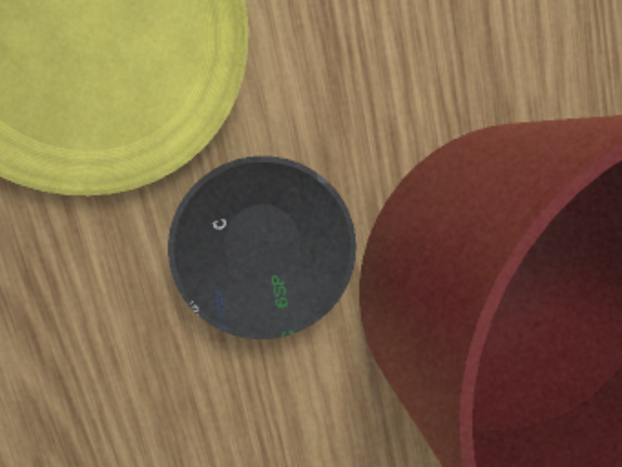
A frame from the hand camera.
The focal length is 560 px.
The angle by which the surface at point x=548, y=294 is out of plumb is 90°.
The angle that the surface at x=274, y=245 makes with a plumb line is 90°.
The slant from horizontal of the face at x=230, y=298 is 44°.
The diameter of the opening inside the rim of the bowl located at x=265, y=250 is 91 mm.
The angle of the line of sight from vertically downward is 12°.
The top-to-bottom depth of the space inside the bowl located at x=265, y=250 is 25 mm.
